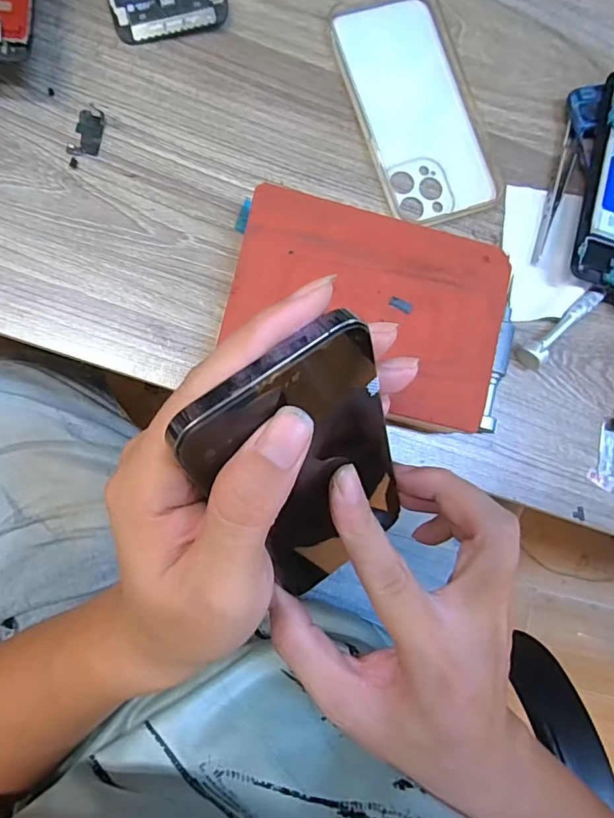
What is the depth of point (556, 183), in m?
0.348
